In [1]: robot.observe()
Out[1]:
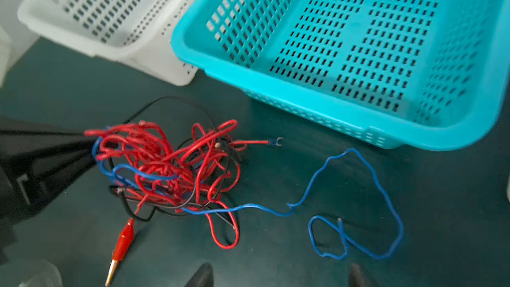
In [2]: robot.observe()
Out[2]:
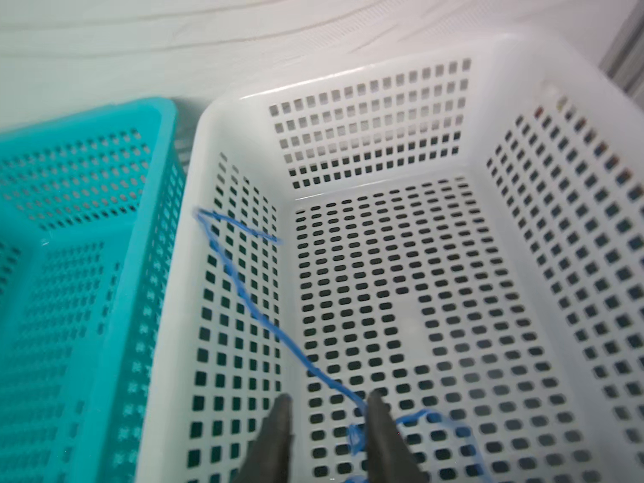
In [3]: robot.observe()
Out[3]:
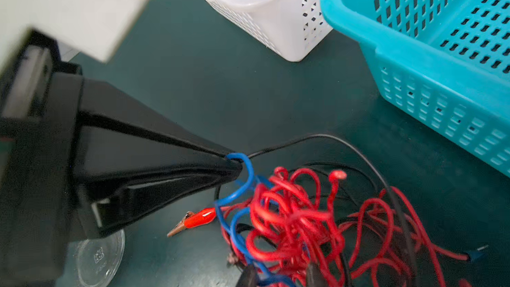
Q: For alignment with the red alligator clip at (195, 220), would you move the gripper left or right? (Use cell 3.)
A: left
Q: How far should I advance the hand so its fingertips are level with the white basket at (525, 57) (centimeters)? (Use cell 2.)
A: 18.1 centimeters
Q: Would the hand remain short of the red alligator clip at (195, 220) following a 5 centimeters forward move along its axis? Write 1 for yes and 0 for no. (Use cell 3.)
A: 1
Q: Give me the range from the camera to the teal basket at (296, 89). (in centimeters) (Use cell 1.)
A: 16.7 centimeters
